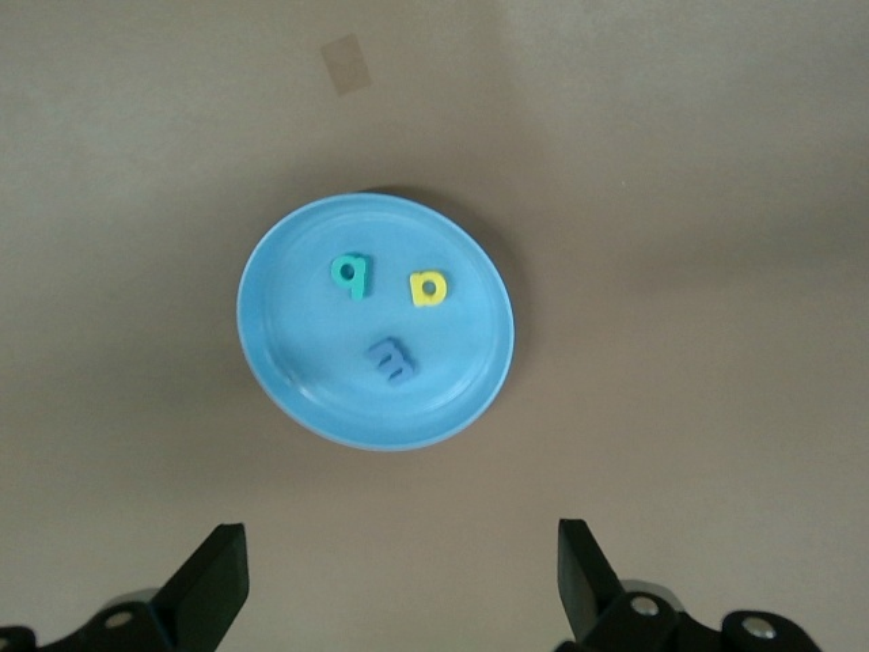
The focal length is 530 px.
**Exercise: find the lateral displacement from the fingertips to the blue plate located at (382, 372). In metres, please. Reply in plain English.**
Compared with the fingertips, the blue plate located at (382, 372) sits off to the side by 0.033 m left.

**How far to go forward till I'm level with the blue plate located at (382, 372) (metres)? Reply in plain English.**
Along the tool axis, the blue plate located at (382, 372) sits beyond the tool tip by 0.241 m.

